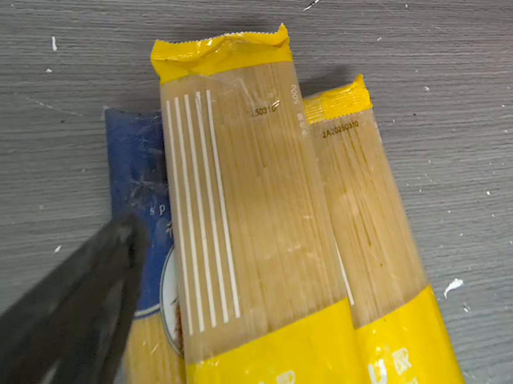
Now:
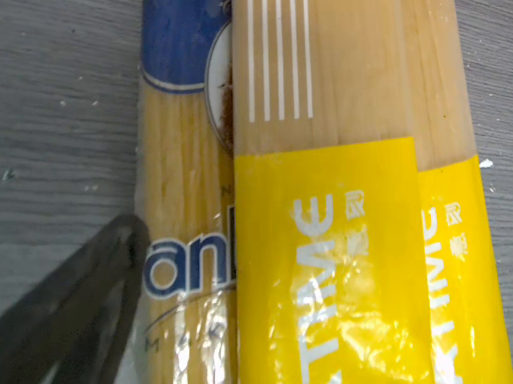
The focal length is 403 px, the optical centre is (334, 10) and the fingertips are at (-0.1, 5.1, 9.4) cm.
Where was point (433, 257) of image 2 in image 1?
out of view
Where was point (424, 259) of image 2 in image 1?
out of view
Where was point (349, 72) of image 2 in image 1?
[272, 261]
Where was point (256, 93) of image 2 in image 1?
[192, 307]
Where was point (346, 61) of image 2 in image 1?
[268, 252]
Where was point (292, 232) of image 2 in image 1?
out of view
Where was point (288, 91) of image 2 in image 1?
[217, 298]
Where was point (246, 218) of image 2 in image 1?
out of view
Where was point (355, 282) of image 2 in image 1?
out of view
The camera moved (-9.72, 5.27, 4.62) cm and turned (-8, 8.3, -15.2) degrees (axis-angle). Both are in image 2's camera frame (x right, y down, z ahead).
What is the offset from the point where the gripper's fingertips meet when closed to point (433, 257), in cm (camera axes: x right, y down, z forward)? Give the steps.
Same point in image 1: out of view, so can't triangulate
Estimated depth ≈ 18.5 cm
Right of the camera ≈ 4.6 cm
Down from the camera ≈ 10.7 cm
Offset = (right, down, depth) - fingertips = (4.6, 10.7, 18.5) - (-0.1, 5.1, 9.4) = (4.7, 5.6, 9.1) cm
Between the fingers? no
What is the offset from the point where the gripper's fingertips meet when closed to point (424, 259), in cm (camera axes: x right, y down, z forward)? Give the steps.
Same point in image 1: out of view, so can't triangulate
Estimated depth ≈ 17.5 cm
Right of the camera ≈ 3.9 cm
Down from the camera ≈ 10.2 cm
Offset = (right, down, depth) - fingertips = (3.9, 10.2, 17.5) - (-0.1, 5.1, 9.4) = (4.0, 5.1, 8.1) cm
Between the fingers? no
